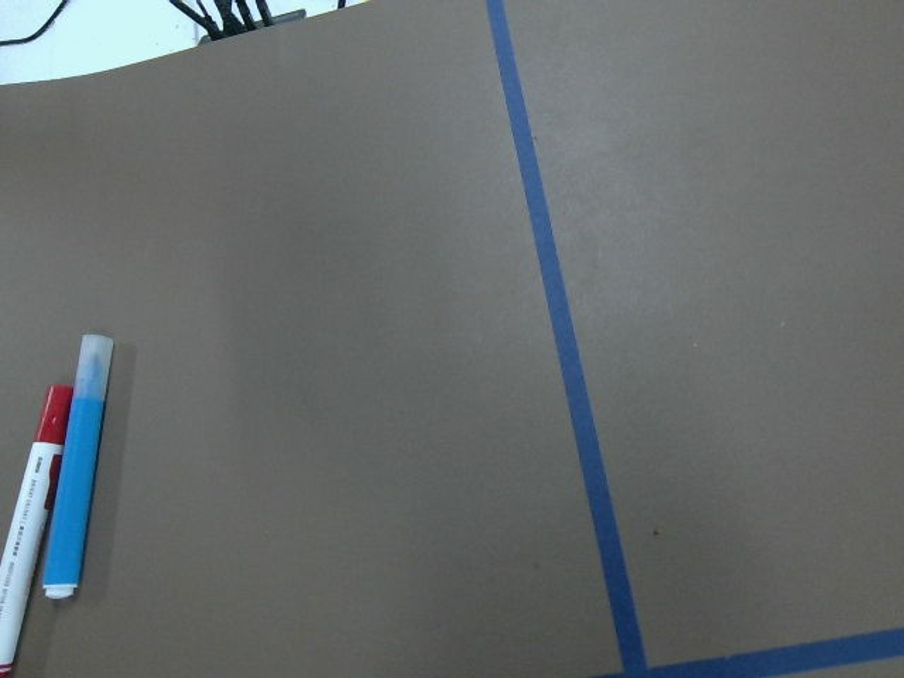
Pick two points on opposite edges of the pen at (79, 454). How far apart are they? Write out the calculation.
True span: about 13.4 cm
Opposite edges: (59, 597), (96, 334)
Span in pixels = sqrt((96 - 59)^2 + (597 - 334)^2) = 266 px
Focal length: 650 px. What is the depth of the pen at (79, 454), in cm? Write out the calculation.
Distance from the camera = focal length * true span / span in pixels = 650 * 13.4 / 266 = 32.7 cm
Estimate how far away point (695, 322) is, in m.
0.32
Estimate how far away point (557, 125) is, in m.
0.37
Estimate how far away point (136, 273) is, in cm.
37.9
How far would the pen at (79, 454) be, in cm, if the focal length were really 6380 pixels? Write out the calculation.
Distance from the camera = focal length * true span / span in pixels = 6380 * 13.4 / 266 = 321.4 cm
